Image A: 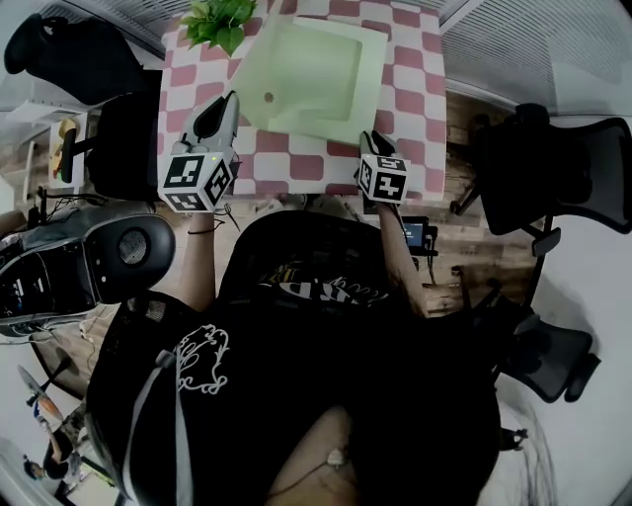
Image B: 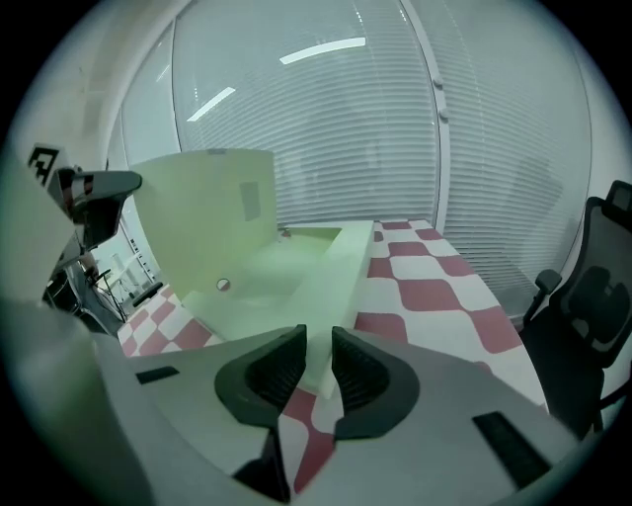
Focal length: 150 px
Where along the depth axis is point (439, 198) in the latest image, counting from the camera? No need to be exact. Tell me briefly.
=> Close to 40 cm.
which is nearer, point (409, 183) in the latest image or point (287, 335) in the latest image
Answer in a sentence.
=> That's point (287, 335) in the latest image.
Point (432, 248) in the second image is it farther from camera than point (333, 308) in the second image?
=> yep
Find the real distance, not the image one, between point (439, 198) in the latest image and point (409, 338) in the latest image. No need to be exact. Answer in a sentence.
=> That's roughly 48 cm.
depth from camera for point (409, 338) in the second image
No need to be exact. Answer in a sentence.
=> I'd estimate 14 cm.
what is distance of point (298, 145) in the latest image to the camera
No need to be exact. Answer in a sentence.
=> The camera is 45 cm from point (298, 145) in the latest image.
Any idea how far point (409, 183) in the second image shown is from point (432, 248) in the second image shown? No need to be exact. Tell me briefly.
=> 26 cm or so.
